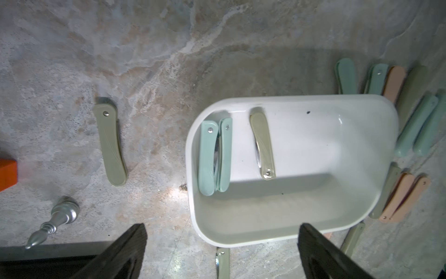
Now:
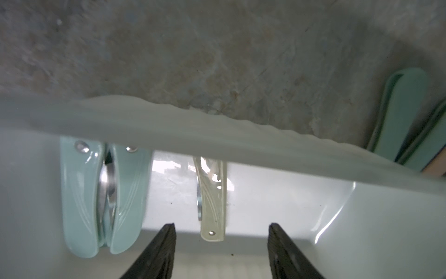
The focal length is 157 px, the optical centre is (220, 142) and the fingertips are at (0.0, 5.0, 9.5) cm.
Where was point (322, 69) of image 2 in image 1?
[301, 71]
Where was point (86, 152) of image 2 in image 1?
[211, 132]
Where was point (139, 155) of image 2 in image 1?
[229, 131]
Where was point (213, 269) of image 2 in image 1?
[273, 203]
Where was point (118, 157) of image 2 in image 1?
[222, 133]
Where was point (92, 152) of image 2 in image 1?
[214, 132]
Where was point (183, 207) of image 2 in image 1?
[249, 162]
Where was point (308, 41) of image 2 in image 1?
[291, 61]
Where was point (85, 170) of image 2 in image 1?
[210, 141]
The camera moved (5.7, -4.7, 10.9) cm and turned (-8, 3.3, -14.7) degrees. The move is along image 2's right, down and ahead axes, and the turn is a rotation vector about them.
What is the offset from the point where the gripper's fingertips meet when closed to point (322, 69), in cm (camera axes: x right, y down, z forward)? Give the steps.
In image 1: (301, 71)
Lens distortion: small
Without the rotation = (301, 71) rotated by (8, -3.3, 14.7) degrees = (313, 69)
Parallax in x = 313 - 322 = -9 px, too small to triangulate
Depth ~ 10.2 cm
Right of the camera ~ 6.7 cm
Down from the camera ~ -4.4 cm
From the fingertips = (right, down, depth) - fingertips = (6.7, -4.4, 10.2) - (0.0, 5.0, 9.5) = (6.7, -9.4, 0.7) cm
If I closed now, would that point be between the fingertips? no
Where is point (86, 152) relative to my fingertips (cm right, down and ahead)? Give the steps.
In image 1: (211, 132)
Lens distortion: small
Without the rotation = (211, 132) rotated by (8, -3.3, 14.7) degrees = (207, 107)
Parallax in x = 207 - 86 = 121 px
Pixels from centre = 207 - 220 = -13 px
Depth = (focal length * move right - pixels from centre * move ahead) / parallax = (157 * 5.7 - (-13) * 10.9) / 121 = (894.9 - (-141.7)) / 121 = 1036.6 / 121 = 8.6 cm
Right of the camera = (x - centre x) * depth / focal length = (86 - 220) * 8.6 / 157 = -7.3 cm
Down from the camera = (y - centre y) * depth / focal length = (152 - 142) * 8.6 / 157 = 0.5 cm
From the fingertips = (right, down, depth) - fingertips = (-7.3, 0.5, 8.6) - (0.0, 5.0, 9.5) = (-7.3, -4.5, -0.9) cm
If I closed now, would that point be between the fingertips? no
